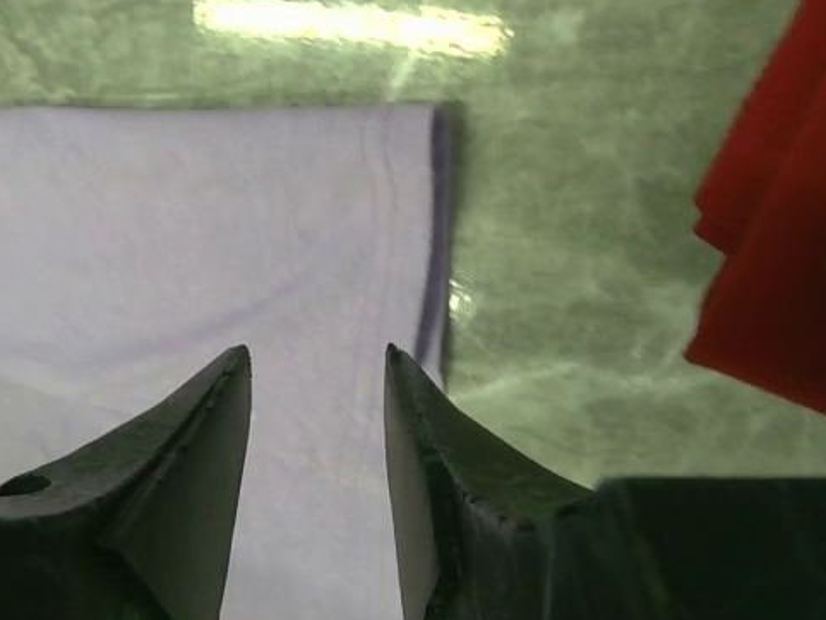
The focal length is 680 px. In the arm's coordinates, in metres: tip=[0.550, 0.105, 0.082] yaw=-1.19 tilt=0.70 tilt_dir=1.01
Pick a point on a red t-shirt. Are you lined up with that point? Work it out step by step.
Red t-shirt: pixel (797, 199)
Spot straight below the gripper: (416, 281)
Gap right in the picture ≈ 0.085 m
Gap up in the picture ≈ 0.041 m
Picture right, in the arm's axes = (cos(yaw), sin(yaw)) = (cos(-1.19), sin(-1.19)) = (0.372, -0.928)
Picture up, in the arm's axes = (-sin(yaw), cos(yaw)) = (0.928, 0.372)
Move = gap right * picture right + gap up * picture up = 0.085 * (0.372, -0.928) + 0.041 * (0.928, 0.372) = (0.070, -0.064) m
Goal = tip + move = (0.550, 0.105) + (0.070, -0.064) = (0.620, 0.041) m
Length of the move = sqrt(0.070^2 + (-0.064)^2) = 0.095 m
Lined up (within 0.02 m)? 0.095 >= 0.02, so no
